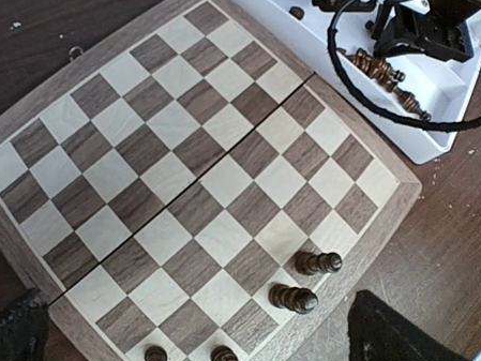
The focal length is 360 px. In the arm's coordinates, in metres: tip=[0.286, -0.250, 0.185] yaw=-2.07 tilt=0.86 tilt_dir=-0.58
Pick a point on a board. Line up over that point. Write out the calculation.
Board: pixel (154, 187)
Spot straight below the gripper: (179, 296)
Offset right in the picture ≈ -0.018 m
Offset up in the picture ≈ 0.077 m
Picture right, in the arm's axes = (cos(yaw), sin(yaw)) = (cos(-2.07), sin(-2.07)) = (-0.479, -0.878)
Picture up, in the arm's axes = (-sin(yaw), cos(yaw)) = (0.878, -0.479)
Move = offset right × picture right + offset up × picture up = -0.018 × (-0.479, -0.878) + 0.077 × (0.878, -0.479) = (0.076, -0.021) m
Goal = tip + move = (0.286, -0.250) + (0.076, -0.021) = (0.362, -0.271) m
Distance to move = √(0.076² + (-0.021)²) = 0.079 m
Lined up before moving (within 0.02 m)? 0.079 ≥ 0.02, so no
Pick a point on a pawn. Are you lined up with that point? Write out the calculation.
Pawn: pixel (299, 300)
Spot straight below the gripper: (179, 296)
Offset right in the picture ≈ 0.068 m
Offset up in the picture ≈ -0.003 m
Picture right, in the arm's axes = (cos(yaw), sin(yaw)) = (cos(-2.07), sin(-2.07)) = (-0.479, -0.878)
Picture up, in the arm's axes = (-sin(yaw), cos(yaw)) = (0.878, -0.479)
Move = offset right × picture right + offset up × picture up = 0.068 × (-0.479, -0.878) + (-0.003) × (0.878, -0.479) = (-0.035, -0.058) m
Goal = tip + move = (0.286, -0.250) + (-0.035, -0.058) = (0.251, -0.308) m
Distance to move = √((-0.035)² + (-0.058)²) = 0.068 m
Lined up (within 0.02 m)? 0.068 ≥ 0.02, so no
